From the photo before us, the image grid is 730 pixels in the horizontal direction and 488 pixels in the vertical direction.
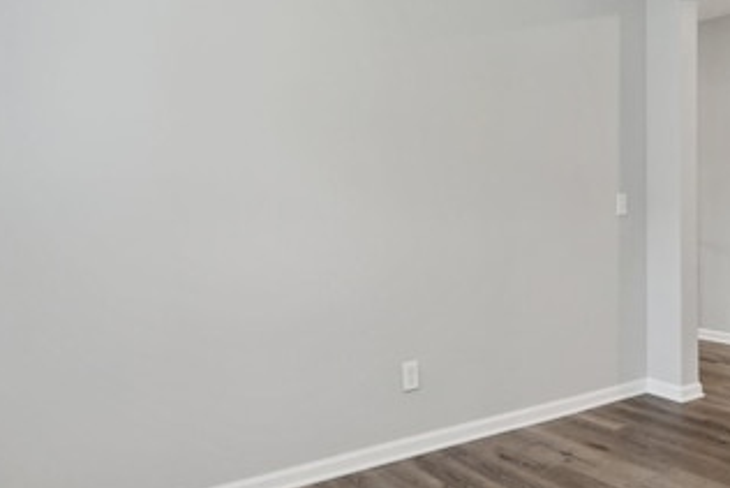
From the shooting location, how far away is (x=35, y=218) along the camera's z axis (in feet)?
8.35

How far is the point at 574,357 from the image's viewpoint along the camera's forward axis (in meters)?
3.80

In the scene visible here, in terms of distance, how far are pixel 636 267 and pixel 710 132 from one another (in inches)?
85.1

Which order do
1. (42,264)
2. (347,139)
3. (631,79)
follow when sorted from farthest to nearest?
(631,79) → (347,139) → (42,264)

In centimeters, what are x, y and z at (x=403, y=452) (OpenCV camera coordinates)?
(20, 95, 326)

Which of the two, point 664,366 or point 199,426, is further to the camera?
point 664,366

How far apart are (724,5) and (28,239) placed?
486 centimetres

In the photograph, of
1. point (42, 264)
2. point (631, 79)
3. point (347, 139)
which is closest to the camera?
point (42, 264)

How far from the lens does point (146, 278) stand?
2717 millimetres

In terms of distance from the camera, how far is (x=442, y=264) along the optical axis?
3.35 metres

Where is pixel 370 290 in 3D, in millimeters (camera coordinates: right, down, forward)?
(44, 203, 3163)

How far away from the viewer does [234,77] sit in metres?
2.82

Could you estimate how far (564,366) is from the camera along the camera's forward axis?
3.76 meters

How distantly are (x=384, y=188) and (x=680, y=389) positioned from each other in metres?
2.19

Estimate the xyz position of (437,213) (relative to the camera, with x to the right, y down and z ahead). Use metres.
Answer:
(0.36, -0.15, 3.32)

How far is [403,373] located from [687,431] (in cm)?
150

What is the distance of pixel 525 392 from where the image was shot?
11.9 ft

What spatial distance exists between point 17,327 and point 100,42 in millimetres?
1001

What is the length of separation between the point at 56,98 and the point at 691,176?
3240mm

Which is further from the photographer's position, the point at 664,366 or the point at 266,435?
the point at 664,366

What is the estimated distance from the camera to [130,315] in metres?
2.70

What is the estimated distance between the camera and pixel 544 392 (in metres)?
3.69
